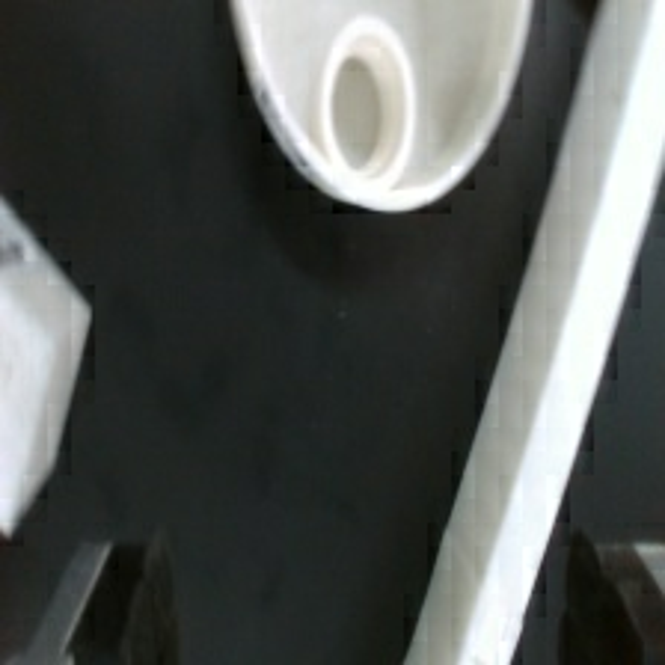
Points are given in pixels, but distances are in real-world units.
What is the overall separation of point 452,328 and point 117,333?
131mm

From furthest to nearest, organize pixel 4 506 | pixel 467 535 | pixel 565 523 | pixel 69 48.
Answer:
pixel 565 523
pixel 467 535
pixel 69 48
pixel 4 506

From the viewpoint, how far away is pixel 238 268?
0.18 meters

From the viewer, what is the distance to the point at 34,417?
134 mm

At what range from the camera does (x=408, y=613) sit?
0.20m

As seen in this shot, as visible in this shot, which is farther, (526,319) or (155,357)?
(526,319)

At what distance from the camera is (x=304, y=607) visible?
0.19m

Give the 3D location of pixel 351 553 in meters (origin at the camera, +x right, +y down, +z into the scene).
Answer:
(0.006, 0.053, 0.196)

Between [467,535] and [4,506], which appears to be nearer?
[4,506]

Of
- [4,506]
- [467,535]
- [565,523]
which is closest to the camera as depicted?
[4,506]

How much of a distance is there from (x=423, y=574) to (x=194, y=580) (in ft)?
0.31

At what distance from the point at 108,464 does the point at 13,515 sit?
0.04 m

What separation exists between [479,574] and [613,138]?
0.343 ft

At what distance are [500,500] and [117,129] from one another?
0.16 meters

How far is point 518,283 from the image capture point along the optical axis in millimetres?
202

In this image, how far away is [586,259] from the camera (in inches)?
6.87

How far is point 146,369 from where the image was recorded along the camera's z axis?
173 millimetres

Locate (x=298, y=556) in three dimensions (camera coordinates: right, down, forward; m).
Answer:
(-0.016, 0.053, 0.192)

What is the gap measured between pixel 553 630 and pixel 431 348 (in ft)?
0.33

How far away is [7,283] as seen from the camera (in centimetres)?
13.4

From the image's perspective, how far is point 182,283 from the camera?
0.568ft

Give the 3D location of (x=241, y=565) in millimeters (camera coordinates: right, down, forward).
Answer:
(-38, 53, 187)

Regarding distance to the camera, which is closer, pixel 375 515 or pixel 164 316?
pixel 164 316
